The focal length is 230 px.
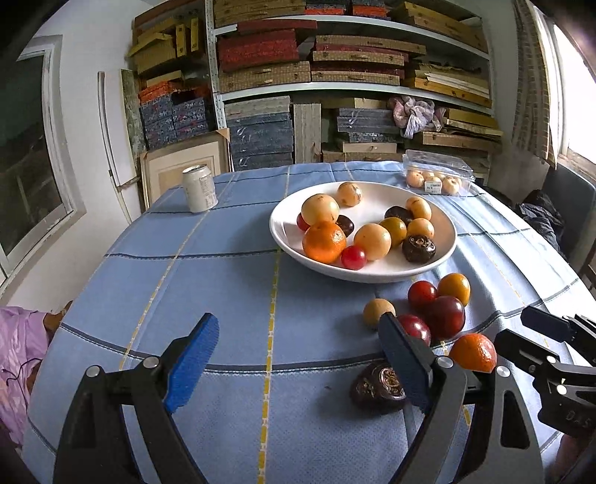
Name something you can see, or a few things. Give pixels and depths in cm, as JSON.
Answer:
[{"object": "dark wrinkled fruit", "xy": [376, 387], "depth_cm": 13.0}]

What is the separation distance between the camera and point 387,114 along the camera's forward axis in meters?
1.12

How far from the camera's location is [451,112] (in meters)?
0.99

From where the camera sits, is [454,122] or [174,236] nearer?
[174,236]

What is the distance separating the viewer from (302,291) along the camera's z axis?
239mm

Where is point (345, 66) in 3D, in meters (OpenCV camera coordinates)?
(0.269, -1.080, 0.977)

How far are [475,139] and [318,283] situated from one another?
1.57m

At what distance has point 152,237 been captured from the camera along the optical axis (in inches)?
14.03

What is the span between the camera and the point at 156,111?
3.638 ft

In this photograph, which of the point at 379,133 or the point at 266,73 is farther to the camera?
the point at 379,133

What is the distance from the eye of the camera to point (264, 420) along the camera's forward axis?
0.13m

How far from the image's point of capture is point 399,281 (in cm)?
23.5

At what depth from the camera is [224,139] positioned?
114.7 cm

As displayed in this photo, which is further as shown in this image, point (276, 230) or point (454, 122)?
point (454, 122)

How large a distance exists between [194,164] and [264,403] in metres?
1.37

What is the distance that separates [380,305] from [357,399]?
0.275 feet

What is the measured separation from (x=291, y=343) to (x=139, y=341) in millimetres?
164

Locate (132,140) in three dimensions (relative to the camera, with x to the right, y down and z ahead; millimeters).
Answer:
(-1118, -755, 1088)
